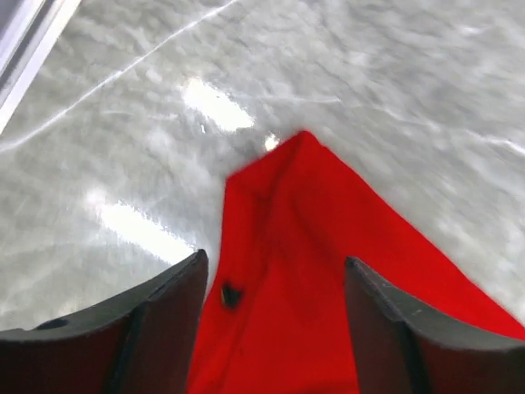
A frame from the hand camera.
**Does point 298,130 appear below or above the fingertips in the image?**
Above.

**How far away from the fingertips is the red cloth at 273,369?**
152 millimetres.

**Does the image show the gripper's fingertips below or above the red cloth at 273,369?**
Above.

